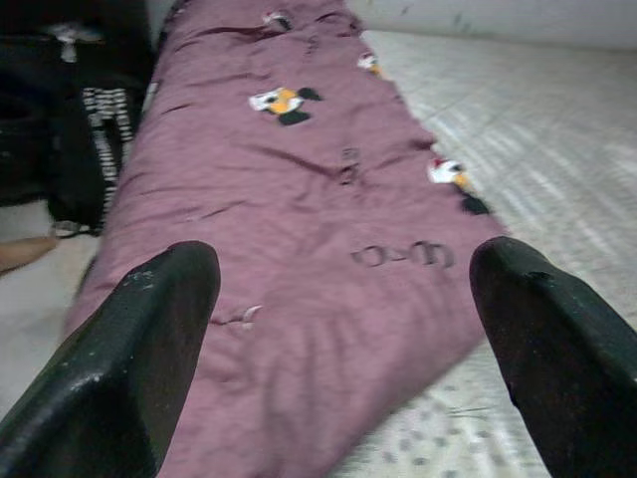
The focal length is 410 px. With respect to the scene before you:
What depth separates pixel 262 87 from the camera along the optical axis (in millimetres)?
736

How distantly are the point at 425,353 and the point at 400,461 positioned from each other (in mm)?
74

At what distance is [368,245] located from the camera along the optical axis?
0.37 m

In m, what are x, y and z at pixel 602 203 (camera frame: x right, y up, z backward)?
(0.404, 0.049, -0.581)

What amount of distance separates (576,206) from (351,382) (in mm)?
484

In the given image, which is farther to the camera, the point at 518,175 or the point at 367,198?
the point at 518,175

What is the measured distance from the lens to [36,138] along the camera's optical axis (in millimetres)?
962

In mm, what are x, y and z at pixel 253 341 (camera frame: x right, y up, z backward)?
(-42, -63, -245)

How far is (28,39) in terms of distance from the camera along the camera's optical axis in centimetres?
88.1

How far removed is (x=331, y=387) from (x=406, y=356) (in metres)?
0.07

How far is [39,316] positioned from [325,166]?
673 mm

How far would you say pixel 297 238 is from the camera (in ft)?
1.36

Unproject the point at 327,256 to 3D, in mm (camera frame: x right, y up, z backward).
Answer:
(5, -17, -352)

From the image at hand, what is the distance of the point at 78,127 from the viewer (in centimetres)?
94.5

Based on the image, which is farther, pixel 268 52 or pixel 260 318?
pixel 268 52

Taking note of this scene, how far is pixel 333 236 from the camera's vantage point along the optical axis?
0.38 m

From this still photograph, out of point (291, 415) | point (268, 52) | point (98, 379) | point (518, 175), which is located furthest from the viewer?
point (268, 52)

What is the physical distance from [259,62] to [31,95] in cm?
56.6

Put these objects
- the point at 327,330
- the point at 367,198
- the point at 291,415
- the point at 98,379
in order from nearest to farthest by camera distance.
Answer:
the point at 98,379 → the point at 291,415 → the point at 327,330 → the point at 367,198

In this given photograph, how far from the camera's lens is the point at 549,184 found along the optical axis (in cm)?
60.6

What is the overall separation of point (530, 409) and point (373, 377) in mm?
185

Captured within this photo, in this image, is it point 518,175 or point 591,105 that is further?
point 591,105

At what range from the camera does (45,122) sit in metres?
0.97
